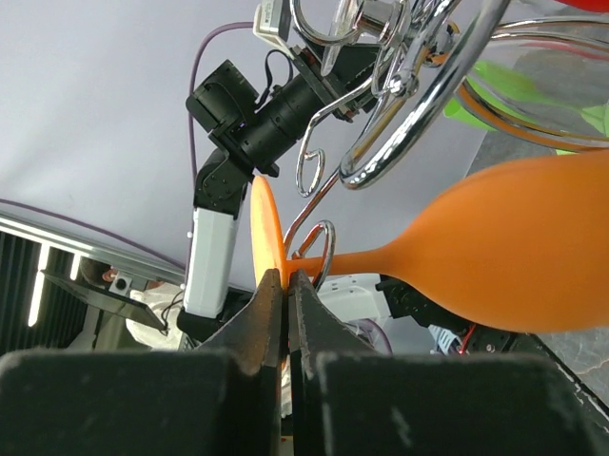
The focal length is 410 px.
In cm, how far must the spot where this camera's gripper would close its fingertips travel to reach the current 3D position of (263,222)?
2.9

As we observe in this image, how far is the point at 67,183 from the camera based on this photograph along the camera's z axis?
838 millimetres

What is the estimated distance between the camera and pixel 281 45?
0.444 metres

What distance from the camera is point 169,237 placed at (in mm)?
884

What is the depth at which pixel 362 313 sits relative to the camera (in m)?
0.581

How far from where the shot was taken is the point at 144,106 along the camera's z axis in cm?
79.3

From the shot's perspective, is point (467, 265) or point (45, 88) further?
point (45, 88)

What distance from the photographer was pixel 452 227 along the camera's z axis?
16.5 cm

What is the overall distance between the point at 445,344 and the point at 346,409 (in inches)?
26.64

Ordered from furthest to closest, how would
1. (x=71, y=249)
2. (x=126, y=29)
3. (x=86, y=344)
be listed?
(x=86, y=344) → (x=71, y=249) → (x=126, y=29)

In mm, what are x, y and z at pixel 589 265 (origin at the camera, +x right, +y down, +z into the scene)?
(104, 14, 153)

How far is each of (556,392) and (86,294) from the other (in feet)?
2.734

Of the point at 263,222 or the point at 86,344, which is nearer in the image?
the point at 263,222

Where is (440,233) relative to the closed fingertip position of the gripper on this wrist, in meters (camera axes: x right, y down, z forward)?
(0.061, -0.015, 0.017)

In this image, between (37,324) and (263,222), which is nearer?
(263,222)

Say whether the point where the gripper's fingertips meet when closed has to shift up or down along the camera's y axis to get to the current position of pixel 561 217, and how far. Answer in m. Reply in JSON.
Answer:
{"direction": "up", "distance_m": 0.021}

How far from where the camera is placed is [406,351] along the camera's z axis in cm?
76.2

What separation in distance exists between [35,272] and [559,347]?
420.3 cm

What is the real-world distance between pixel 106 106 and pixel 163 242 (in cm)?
29.8

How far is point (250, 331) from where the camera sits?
0.289ft

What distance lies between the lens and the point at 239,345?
0.080 metres

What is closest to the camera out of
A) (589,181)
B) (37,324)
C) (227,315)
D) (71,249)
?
(589,181)

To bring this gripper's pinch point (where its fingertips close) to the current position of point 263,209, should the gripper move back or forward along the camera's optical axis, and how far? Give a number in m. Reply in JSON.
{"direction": "forward", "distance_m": 0.018}

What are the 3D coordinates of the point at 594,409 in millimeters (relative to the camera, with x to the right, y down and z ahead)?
(266, 167, 383)

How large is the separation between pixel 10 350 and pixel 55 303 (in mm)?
705

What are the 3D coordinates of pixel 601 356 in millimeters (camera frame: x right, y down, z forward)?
(280, 122, 394)

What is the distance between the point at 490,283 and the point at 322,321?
0.310 feet
